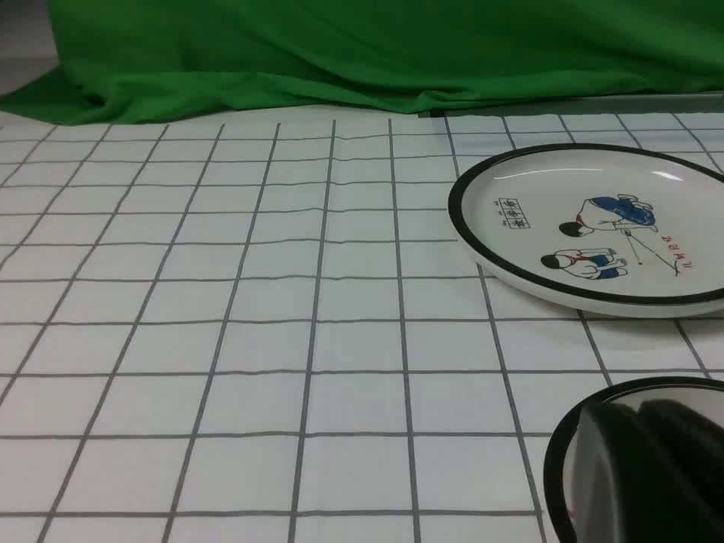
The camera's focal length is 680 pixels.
distance from camera to pixel (440, 460) (millimetres):
281
distance from camera to pixel (495, 225) (millimetres):
422
distance from camera to pixel (652, 127) (millimetres):
553
distance from camera to pixel (17, 243) (millimetres):
428
distance from camera to pixel (584, 210) (millimetres):
435
distance from camera to pixel (315, 329) (millimetres):
351
